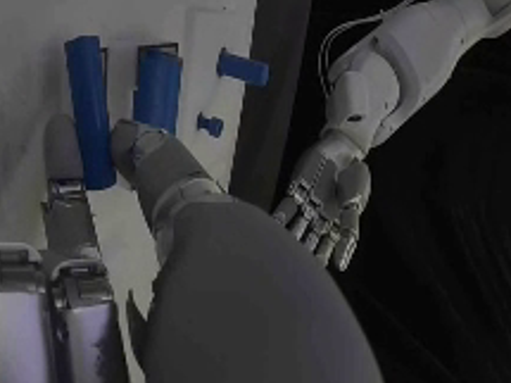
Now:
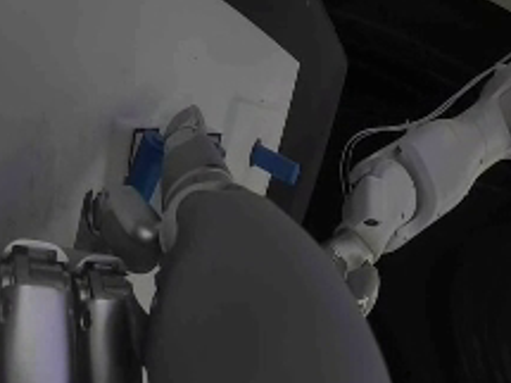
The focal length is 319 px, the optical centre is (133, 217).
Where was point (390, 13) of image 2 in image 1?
out of view
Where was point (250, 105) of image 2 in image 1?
[211, 14]
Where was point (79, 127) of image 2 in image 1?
[26, 65]
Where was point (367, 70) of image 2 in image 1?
out of view
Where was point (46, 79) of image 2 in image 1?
out of view
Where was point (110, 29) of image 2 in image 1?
out of view
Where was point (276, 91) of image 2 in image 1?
out of view
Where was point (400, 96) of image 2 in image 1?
out of view
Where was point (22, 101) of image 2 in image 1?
out of view
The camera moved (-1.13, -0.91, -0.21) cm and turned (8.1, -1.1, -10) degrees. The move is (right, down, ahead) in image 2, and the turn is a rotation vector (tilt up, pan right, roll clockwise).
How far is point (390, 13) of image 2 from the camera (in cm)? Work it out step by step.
Same point in image 1: out of view, so can't triangulate
Depth by eye ≈ 96.5 cm
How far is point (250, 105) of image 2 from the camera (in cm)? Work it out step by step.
Same point in image 1: (211, 14)
Lens distortion: too large to triangulate
Depth by eye ≈ 25.0 cm
